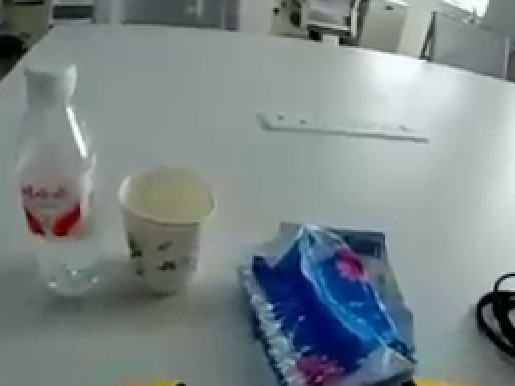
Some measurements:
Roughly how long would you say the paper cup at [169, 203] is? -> 9.3 cm
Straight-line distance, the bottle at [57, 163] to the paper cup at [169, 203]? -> 10.4 cm
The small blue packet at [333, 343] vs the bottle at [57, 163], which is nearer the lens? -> The bottle
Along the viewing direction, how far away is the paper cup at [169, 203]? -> 32.0 cm
